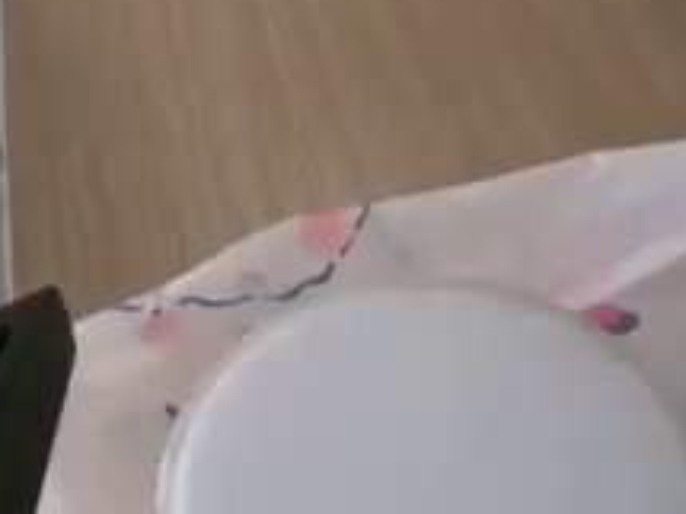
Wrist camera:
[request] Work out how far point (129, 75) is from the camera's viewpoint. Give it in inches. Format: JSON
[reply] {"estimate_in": 17.2}
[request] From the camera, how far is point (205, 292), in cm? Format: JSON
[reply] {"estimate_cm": 22.4}
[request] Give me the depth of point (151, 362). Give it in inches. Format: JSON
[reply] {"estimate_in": 8.7}
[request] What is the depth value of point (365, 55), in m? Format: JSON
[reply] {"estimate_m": 0.444}
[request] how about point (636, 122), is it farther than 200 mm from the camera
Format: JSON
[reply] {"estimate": true}
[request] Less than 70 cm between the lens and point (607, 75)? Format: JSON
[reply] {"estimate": true}
